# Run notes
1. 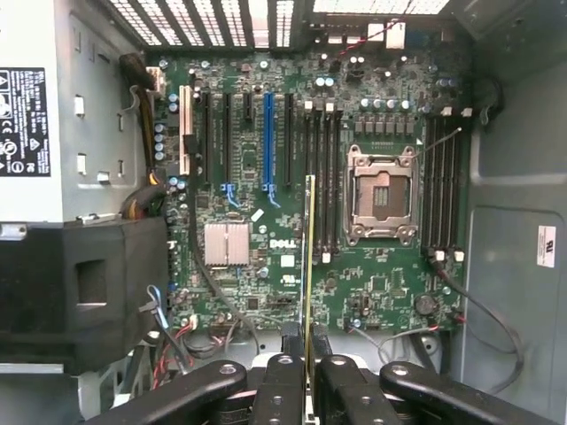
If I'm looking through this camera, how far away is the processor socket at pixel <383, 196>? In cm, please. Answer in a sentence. The camera is separated from the processor socket at pixel <383, 196> by 36 cm.
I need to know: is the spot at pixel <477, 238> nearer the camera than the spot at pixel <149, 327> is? nope
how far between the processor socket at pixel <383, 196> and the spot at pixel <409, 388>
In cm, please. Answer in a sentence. Measured in 3D, the distance from the processor socket at pixel <383, 196> to the spot at pixel <409, 388> is 28 cm.
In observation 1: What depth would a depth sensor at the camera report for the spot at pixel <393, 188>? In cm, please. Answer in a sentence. The spot at pixel <393, 188> lies at roughly 36 cm from the camera.
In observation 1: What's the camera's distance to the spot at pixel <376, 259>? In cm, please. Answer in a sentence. Along the camera's viewing axis, the spot at pixel <376, 259> is 37 cm out.
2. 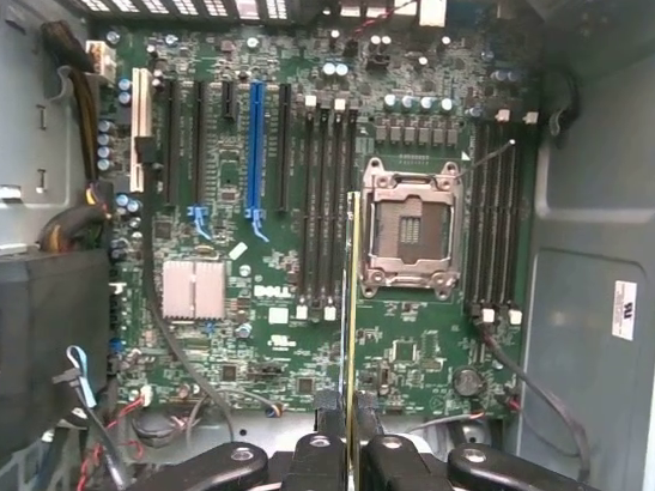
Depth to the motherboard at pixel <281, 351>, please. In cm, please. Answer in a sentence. The distance between the lens and the motherboard at pixel <281, 351> is 36 cm.
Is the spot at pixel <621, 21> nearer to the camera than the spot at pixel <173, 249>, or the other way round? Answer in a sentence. For the spot at pixel <173, 249> versus the spot at pixel <621, 21>, closer to the camera is the spot at pixel <621, 21>.
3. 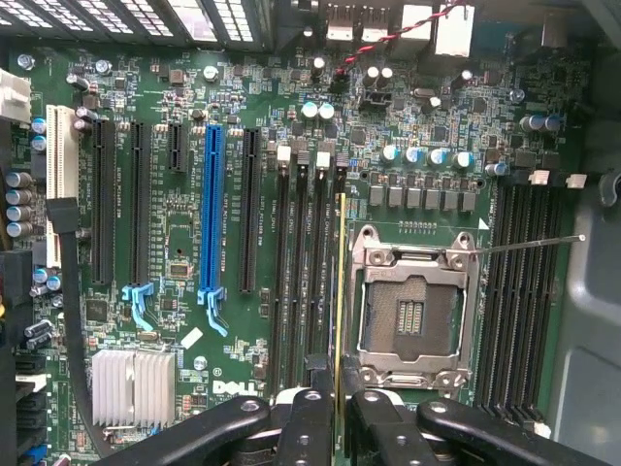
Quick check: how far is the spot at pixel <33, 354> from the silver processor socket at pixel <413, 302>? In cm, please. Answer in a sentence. distance from the spot at pixel <33, 354> to the silver processor socket at pixel <413, 302> is roughly 23 cm
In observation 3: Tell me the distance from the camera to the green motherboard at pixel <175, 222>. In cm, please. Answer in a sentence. The image puts the green motherboard at pixel <175, 222> at a depth of 22 cm.
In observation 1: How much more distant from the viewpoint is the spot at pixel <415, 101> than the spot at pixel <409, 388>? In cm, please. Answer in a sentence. The spot at pixel <415, 101> sits deeper in the scene than the spot at pixel <409, 388>, by 26 cm.
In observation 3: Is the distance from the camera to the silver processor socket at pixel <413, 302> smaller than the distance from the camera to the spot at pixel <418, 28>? nope
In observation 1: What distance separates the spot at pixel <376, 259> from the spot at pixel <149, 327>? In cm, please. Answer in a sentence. The vector from the spot at pixel <376, 259> to the spot at pixel <149, 327> has a length of 23 cm.
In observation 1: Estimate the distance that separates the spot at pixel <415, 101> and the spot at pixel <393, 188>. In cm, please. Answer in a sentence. Going straight from the spot at pixel <415, 101> to the spot at pixel <393, 188> covers 9 cm.
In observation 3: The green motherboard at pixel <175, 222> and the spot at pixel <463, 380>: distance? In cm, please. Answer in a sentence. distance from the green motherboard at pixel <175, 222> to the spot at pixel <463, 380> is roughly 19 cm
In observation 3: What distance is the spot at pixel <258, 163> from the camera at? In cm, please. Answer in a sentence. Seen from the camera, the spot at pixel <258, 163> lies at a depth of 21 cm.
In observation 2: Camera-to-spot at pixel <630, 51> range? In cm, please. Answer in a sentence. Relative to the camera, the spot at pixel <630, 51> sits at a depth of 26 cm.
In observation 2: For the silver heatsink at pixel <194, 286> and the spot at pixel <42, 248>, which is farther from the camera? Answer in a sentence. Of the silver heatsink at pixel <194, 286> and the spot at pixel <42, 248>, the one with the larger depth is the silver heatsink at pixel <194, 286>.
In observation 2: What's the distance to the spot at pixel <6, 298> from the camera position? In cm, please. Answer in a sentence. In camera coordinates, the spot at pixel <6, 298> has a depth of 22 cm.
